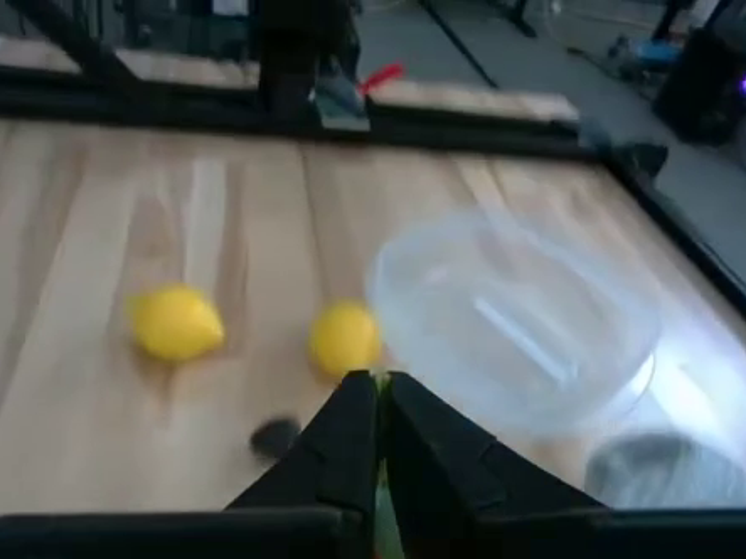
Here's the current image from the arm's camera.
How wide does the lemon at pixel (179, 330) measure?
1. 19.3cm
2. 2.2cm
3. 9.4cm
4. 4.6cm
4
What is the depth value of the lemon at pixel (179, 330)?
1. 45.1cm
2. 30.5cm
2
